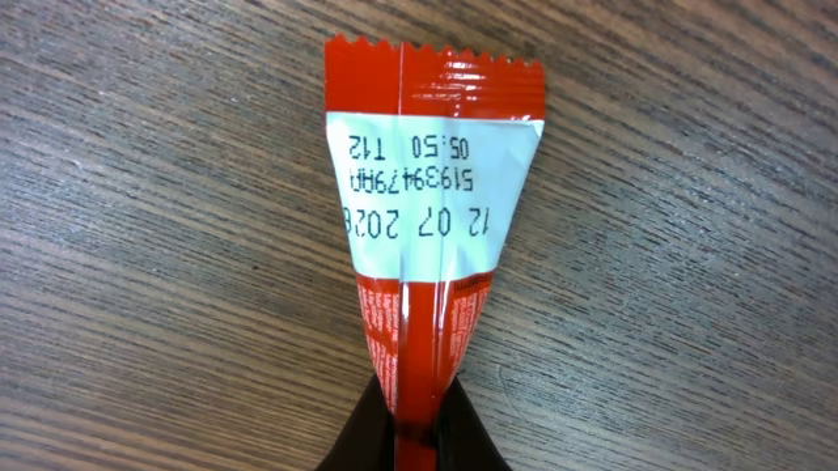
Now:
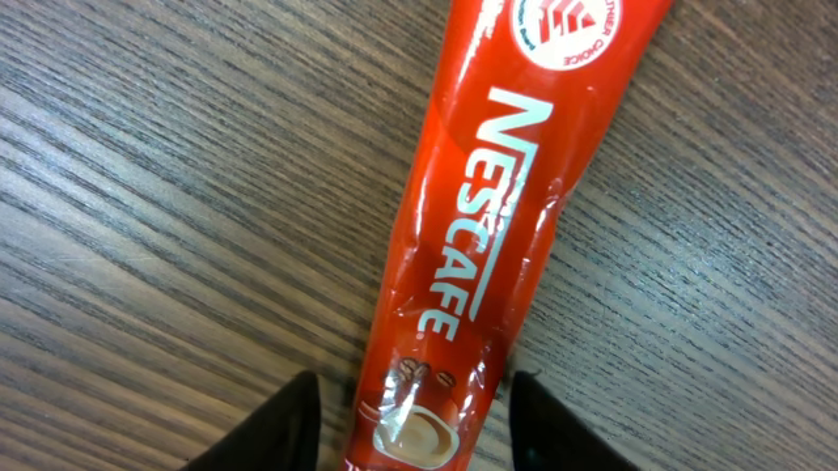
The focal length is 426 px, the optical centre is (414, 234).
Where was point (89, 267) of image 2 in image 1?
out of view
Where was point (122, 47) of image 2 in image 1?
out of view
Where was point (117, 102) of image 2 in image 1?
out of view
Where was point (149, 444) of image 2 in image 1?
out of view
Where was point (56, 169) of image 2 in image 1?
out of view
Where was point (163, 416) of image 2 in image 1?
out of view
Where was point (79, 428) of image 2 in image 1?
out of view
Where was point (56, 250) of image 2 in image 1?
out of view
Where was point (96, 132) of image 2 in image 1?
out of view
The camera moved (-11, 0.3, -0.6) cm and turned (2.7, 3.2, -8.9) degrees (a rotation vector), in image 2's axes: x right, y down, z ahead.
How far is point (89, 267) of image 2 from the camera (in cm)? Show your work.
In image 1: out of view, so can't triangulate
Estimated depth ≈ 8.9 cm
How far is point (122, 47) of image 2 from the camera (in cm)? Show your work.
In image 1: out of view, so can't triangulate
Estimated depth ≈ 7.3 cm
